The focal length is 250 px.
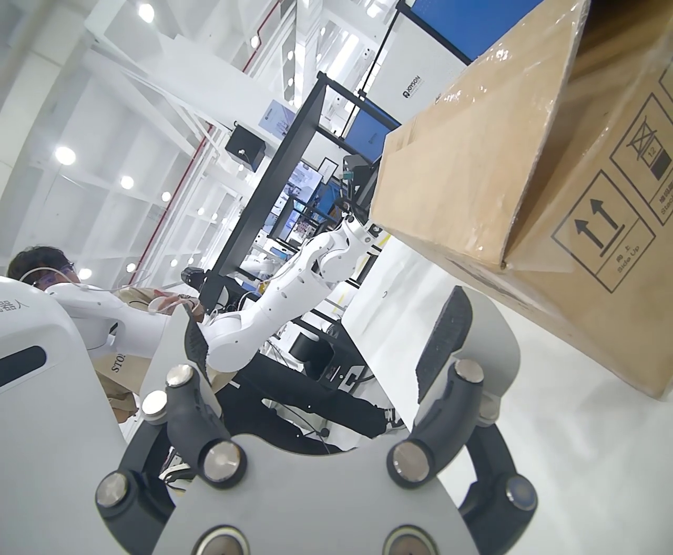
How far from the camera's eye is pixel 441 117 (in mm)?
191

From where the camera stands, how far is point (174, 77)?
3.265 m

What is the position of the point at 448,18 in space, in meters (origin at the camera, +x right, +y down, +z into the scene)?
(1.061, -2.355, 1.987)

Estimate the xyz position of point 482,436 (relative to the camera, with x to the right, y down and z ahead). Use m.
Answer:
(0.049, 0.048, 0.079)

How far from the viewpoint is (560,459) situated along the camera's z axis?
177 millimetres

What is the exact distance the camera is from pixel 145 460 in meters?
0.071

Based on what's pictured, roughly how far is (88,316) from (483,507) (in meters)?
0.561

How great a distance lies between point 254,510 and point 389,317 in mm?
482

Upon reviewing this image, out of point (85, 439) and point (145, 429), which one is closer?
point (145, 429)

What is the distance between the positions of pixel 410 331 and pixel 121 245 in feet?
18.757

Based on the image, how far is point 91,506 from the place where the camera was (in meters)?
0.231

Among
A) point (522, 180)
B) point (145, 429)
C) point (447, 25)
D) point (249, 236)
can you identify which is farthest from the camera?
point (447, 25)

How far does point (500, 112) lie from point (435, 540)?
16.7 cm

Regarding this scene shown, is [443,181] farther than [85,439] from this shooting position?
No

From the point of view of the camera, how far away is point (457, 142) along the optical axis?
160 millimetres

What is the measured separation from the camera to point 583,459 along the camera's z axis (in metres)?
0.164

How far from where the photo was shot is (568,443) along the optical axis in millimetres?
177

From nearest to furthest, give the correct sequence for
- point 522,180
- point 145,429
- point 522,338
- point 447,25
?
point 145,429 → point 522,180 → point 522,338 → point 447,25

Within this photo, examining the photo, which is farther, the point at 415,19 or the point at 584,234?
the point at 415,19

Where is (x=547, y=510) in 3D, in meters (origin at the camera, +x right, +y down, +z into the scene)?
(0.157, 0.160, 0.168)

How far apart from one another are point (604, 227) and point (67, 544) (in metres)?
0.448

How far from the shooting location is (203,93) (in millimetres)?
3398

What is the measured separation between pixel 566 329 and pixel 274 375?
784 millimetres
